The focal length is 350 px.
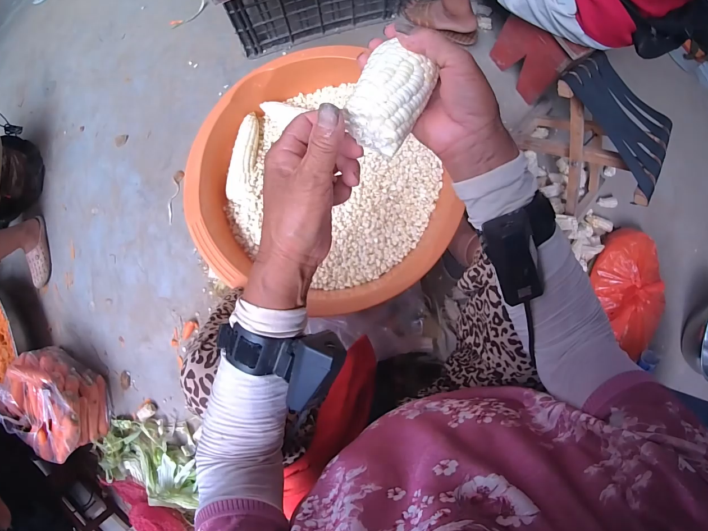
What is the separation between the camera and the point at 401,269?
625mm

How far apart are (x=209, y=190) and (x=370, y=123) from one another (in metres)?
0.45

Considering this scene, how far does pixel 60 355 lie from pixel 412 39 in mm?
1051

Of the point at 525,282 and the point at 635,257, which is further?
the point at 635,257

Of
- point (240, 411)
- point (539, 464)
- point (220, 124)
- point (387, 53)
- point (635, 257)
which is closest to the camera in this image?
point (539, 464)

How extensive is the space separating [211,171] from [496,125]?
0.52m

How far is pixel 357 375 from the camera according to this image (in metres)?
0.50

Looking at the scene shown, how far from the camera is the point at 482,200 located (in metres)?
0.25

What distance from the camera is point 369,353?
58.9 cm

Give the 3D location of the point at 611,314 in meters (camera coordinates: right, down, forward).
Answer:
(0.640, 0.138, 0.678)

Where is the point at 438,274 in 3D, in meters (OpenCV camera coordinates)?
(0.190, 0.022, 0.759)

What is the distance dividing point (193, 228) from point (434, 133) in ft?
1.49

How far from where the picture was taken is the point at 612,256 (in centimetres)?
68.7

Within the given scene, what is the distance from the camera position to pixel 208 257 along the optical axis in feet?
1.76

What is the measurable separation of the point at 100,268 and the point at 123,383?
1.049 feet

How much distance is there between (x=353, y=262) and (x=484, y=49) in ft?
2.31

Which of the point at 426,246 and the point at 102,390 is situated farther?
the point at 102,390

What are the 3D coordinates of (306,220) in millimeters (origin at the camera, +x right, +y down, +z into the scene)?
(-31, -29, 224)

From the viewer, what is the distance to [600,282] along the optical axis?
703 millimetres

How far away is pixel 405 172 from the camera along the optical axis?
25.10 inches

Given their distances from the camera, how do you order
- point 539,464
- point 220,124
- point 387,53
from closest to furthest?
point 539,464
point 387,53
point 220,124

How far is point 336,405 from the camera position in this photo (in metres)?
0.41
